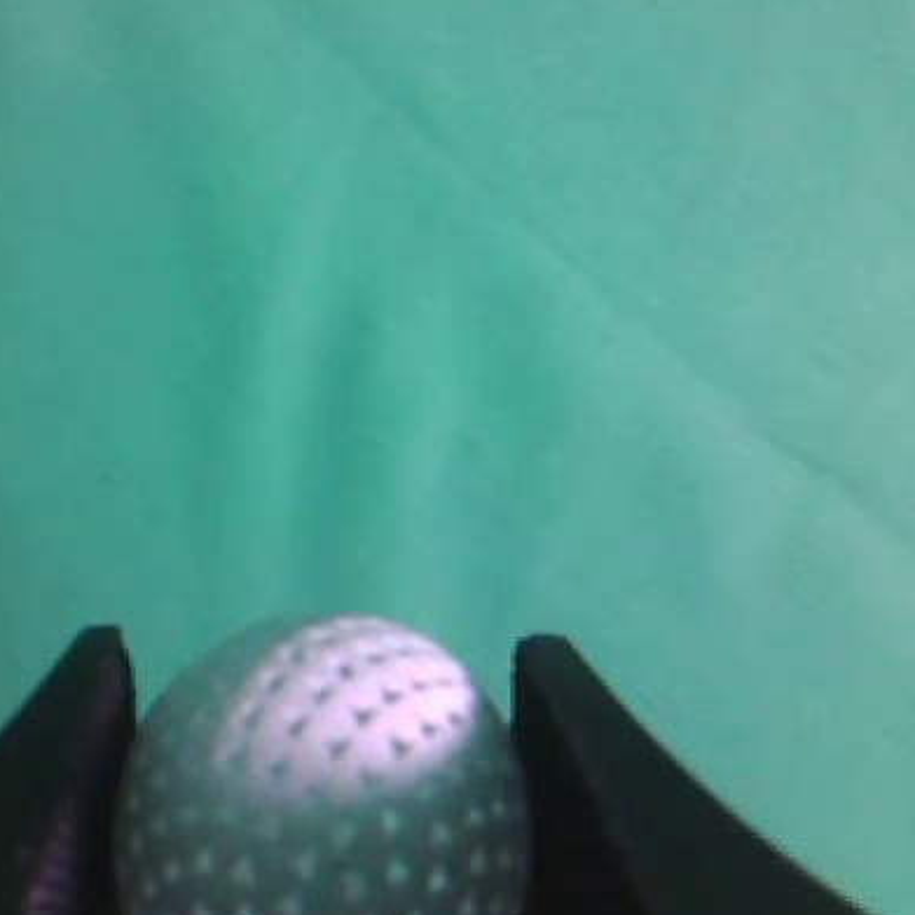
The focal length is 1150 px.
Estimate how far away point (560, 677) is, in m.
0.107
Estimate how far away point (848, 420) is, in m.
0.234
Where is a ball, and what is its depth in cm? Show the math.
Location: (324, 831)
Opposite edges: (120, 801), (523, 801)
Apparent size = 523 - 120 = 403 px
Actual size ~ 3.5 cm
Distance = focal length * actual size / apparent size = 1150 * 3.5 / 403 = 10.0 cm
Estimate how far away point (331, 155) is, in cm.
23.7
